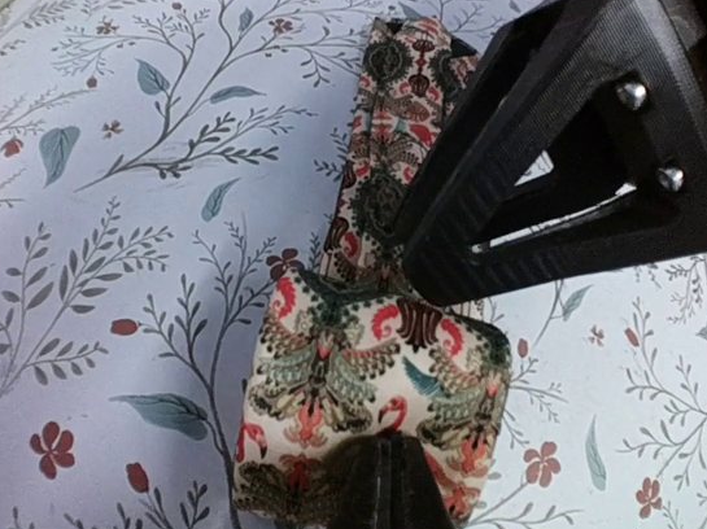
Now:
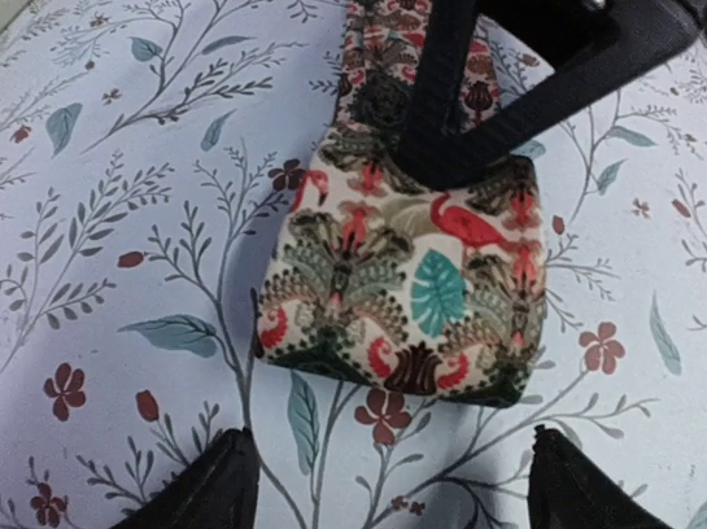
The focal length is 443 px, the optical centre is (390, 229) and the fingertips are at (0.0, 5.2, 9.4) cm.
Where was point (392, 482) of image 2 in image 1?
out of view
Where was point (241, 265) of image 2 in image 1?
[235, 354]
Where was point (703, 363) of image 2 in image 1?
[625, 481]
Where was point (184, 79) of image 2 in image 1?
[190, 129]
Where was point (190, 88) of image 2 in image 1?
[194, 141]
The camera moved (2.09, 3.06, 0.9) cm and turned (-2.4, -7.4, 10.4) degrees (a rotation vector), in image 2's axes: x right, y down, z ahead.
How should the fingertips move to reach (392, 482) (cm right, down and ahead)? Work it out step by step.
Match in image 1: out of view, so can't triangulate
Depth ≈ 10.2 cm
Right of the camera ≈ 0.0 cm
Down from the camera ≈ 6.6 cm
Offset = (right, down, depth) - fingertips = (0.0, 6.6, 10.2) - (0.0, 5.2, 9.4) = (0.0, 1.4, 0.8) cm
Between the fingers? maybe
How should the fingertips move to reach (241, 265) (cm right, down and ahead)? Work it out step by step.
Match in image 1: (235, 354)
Lens distortion: too large to triangulate
Depth ≈ 13.2 cm
Right of the camera ≈ -4.6 cm
Down from the camera ≈ 1.1 cm
Offset = (right, down, depth) - fingertips = (-4.6, 1.1, 13.2) - (0.0, 5.2, 9.4) = (-4.6, -4.1, 3.8) cm
Between the fingers? no
